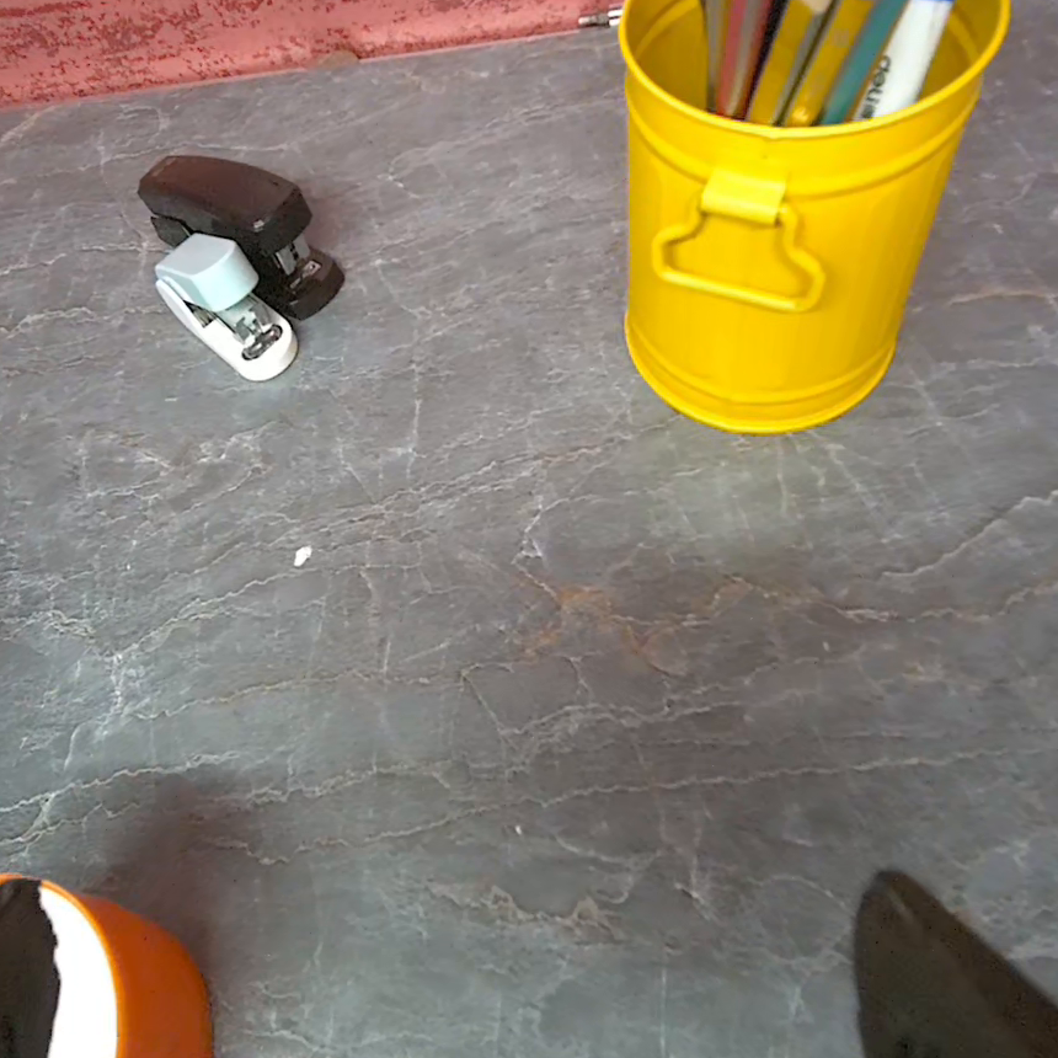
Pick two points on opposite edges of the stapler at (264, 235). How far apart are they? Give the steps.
True size ≈ 9.7 cm
Edges: (152, 166), (341, 282)
Size in the image = sqrt((341 - 152)^2 + (282 - 166)^2) = 222 px
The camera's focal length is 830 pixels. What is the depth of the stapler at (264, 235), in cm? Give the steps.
Depth = focal length * true size / size in the image = 830 * 9.7 / 222 = 36.3 cm
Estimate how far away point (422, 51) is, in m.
0.48
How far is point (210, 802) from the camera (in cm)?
25.0
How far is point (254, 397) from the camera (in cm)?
33.5
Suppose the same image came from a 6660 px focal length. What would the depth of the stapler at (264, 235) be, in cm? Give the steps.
Depth = focal length * true size / size in the image = 6660 * 9.7 / 222 = 291.0 cm
